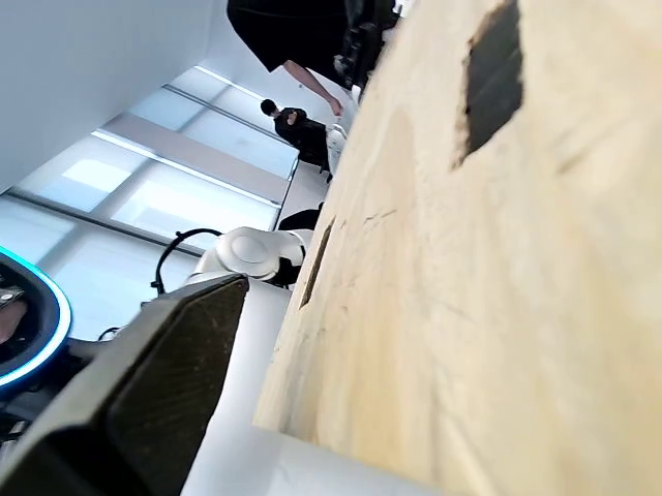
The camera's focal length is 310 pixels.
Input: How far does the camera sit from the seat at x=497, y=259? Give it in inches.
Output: About 2.5 in.
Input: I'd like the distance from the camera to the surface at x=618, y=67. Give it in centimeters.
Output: Approximately 5.5 cm.
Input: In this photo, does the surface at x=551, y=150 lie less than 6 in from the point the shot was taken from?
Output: Yep
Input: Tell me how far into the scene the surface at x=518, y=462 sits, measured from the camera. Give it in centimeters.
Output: About 4.7 cm.
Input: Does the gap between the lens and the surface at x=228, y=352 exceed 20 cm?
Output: Nope
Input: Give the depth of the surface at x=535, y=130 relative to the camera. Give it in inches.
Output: Maybe 2.7 in.
